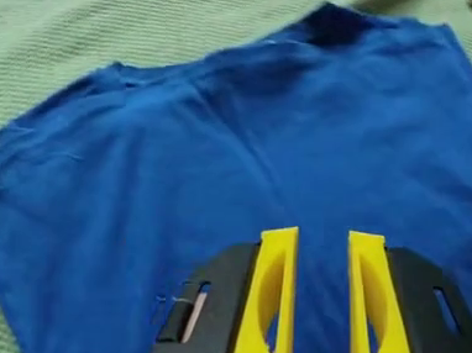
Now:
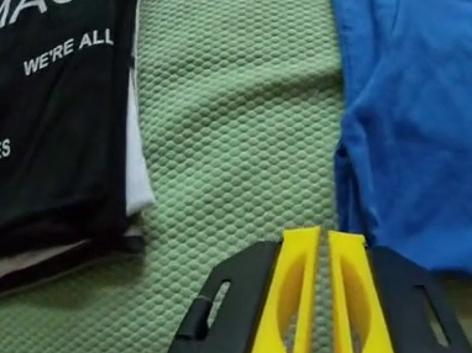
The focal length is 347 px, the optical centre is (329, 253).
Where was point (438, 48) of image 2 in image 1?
[152, 114]
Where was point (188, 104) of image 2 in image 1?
out of view
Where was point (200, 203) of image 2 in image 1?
out of view
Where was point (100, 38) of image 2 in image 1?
out of view
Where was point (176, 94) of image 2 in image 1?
out of view
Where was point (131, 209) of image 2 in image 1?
out of view
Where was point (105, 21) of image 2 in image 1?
out of view
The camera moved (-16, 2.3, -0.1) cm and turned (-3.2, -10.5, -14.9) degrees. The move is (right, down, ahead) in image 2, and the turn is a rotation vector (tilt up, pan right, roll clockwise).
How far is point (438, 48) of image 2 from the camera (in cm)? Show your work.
In image 1: (152, 114)
Lens distortion: too large to triangulate
Estimated depth ≈ 26.9 cm
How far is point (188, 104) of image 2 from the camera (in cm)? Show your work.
In image 1: out of view, so can't triangulate
Estimated depth ≈ 24.9 cm
